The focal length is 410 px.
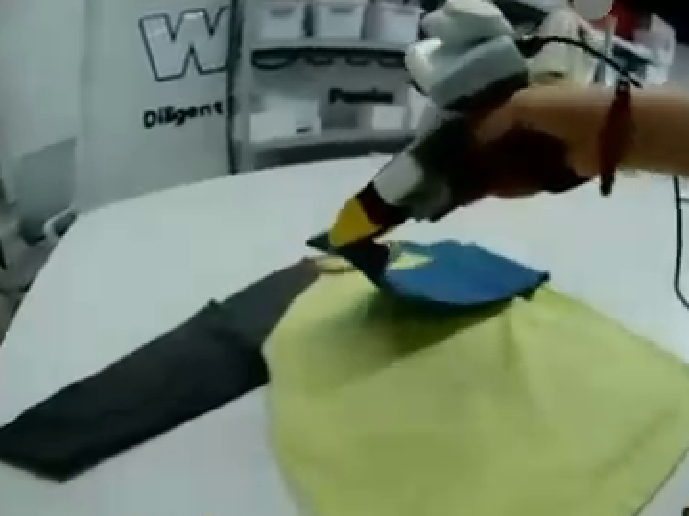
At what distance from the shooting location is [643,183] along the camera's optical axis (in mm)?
1191

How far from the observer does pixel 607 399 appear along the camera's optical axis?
25.8cm

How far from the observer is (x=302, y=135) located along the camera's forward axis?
2.190 meters

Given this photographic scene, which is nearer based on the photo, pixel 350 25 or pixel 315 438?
pixel 315 438

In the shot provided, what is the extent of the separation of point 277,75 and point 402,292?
101.38 inches

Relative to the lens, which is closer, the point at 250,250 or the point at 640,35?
the point at 250,250

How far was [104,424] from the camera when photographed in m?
0.267

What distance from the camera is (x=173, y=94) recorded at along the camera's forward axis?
91.57 inches

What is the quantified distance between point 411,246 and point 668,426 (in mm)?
387

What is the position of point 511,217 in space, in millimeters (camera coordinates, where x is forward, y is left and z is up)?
(688, -293, 79)

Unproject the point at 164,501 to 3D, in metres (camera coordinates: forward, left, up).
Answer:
(0.210, 0.126, -0.143)

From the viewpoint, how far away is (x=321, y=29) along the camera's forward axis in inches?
79.50

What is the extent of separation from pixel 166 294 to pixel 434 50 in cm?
39.5

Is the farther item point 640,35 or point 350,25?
point 640,35

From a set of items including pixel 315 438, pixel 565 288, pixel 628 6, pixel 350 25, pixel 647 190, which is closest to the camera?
pixel 315 438

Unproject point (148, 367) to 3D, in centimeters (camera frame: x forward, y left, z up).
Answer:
(33.3, 18.3, -8.8)

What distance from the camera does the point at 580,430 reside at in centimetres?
23.4

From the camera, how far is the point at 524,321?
0.370m

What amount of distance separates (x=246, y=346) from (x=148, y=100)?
2505mm

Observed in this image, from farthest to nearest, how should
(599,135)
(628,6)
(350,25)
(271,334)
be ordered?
1. (628,6)
2. (350,25)
3. (271,334)
4. (599,135)

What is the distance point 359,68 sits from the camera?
2795 mm

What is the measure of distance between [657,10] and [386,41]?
4.523 meters

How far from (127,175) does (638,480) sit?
9.148 ft
